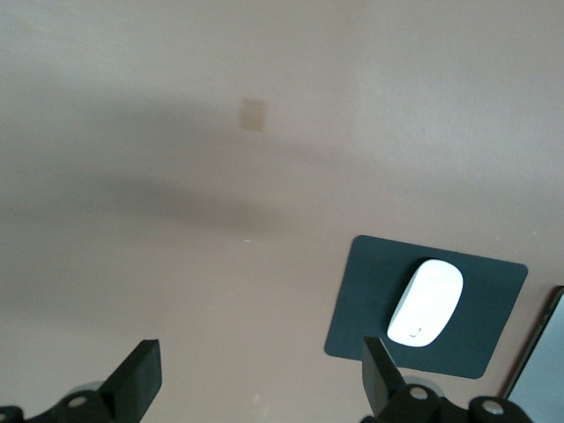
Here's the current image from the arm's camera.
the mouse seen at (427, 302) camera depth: 14.7 inches
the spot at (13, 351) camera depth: 16.8 inches
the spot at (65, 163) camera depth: 14.0 inches
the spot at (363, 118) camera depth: 13.3 inches
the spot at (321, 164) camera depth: 13.9 inches
